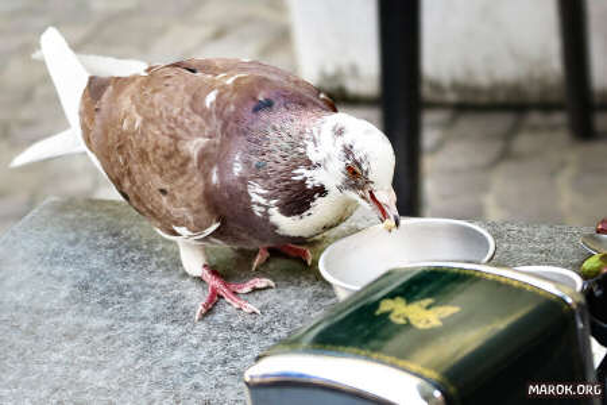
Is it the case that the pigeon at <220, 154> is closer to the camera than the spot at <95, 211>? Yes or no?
yes
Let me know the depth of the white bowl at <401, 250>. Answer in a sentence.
The camera sees the white bowl at <401, 250> at a depth of 87.5 cm.
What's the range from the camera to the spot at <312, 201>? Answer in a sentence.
The distance from the camera to the spot at <312, 201> is 88.0 cm.
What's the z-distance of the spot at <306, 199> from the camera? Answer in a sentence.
In camera coordinates, the spot at <306, 199> has a depth of 87.8 cm.
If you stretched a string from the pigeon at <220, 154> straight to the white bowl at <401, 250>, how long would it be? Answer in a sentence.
Measured point to point, the pigeon at <220, 154> and the white bowl at <401, 250> are 11.9 cm apart.
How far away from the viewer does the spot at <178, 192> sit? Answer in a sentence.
By my estimate, the spot at <178, 192> is 90.9 cm from the camera.
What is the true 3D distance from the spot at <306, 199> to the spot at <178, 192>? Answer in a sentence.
Going straight from the spot at <306, 199> to the spot at <178, 192> covers 8.2 cm.
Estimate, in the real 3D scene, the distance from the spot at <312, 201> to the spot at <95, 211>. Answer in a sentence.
The spot at <312, 201> and the spot at <95, 211> are 23.7 cm apart.
